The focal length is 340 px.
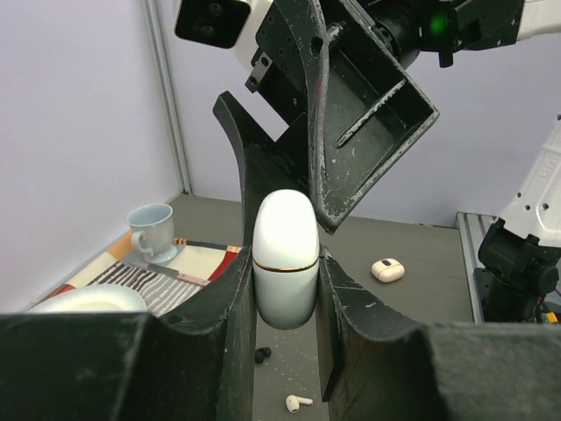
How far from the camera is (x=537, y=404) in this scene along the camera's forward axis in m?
0.028

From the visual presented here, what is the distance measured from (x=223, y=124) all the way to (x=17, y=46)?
53.2cm

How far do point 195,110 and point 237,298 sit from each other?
87.1 centimetres

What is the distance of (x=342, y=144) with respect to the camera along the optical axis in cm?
15.0

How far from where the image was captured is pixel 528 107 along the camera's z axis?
25.68 inches

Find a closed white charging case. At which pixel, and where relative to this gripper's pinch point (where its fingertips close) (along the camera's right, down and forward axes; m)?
(285, 254), offset (-0.001, -0.004, -0.030)

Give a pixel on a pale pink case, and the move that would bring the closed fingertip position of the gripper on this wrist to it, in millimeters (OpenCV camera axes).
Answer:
[387, 270], offset (177, 84, 441)

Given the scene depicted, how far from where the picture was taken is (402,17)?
0.242 m

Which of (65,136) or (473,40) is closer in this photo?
(473,40)

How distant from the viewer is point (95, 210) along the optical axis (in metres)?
0.729

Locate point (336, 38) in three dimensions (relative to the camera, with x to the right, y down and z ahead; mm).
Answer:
(23, -79, 156)

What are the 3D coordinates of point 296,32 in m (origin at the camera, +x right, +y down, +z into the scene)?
(0.006, -0.085, 0.162)

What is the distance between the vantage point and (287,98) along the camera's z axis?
0.240 m

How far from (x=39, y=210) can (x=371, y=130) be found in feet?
2.183

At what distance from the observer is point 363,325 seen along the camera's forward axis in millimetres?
69

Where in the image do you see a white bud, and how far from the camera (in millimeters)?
(299, 403), 412 millimeters

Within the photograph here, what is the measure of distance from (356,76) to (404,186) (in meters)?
0.682

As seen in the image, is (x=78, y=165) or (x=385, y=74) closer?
(x=385, y=74)

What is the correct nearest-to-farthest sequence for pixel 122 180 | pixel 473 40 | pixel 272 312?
pixel 272 312 < pixel 473 40 < pixel 122 180

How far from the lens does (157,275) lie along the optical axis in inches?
24.99
